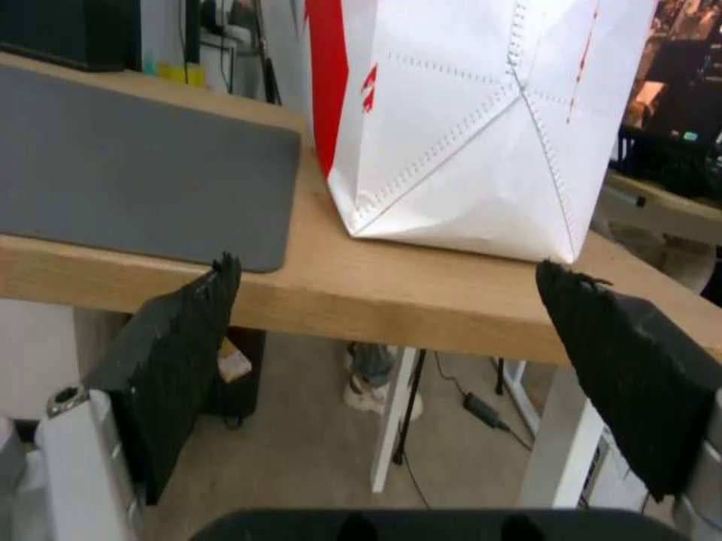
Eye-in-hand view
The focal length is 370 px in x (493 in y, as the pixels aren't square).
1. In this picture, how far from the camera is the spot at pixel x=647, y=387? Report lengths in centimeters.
About 8.3 centimeters.
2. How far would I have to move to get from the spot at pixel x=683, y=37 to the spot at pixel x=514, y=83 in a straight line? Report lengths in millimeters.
About 1187 millimeters.
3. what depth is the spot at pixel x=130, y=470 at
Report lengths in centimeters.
About 7.8 centimeters.
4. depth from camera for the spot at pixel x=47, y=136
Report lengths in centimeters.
About 29.7 centimeters.
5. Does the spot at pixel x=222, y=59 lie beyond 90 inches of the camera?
No.
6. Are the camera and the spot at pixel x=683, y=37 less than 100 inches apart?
Yes.
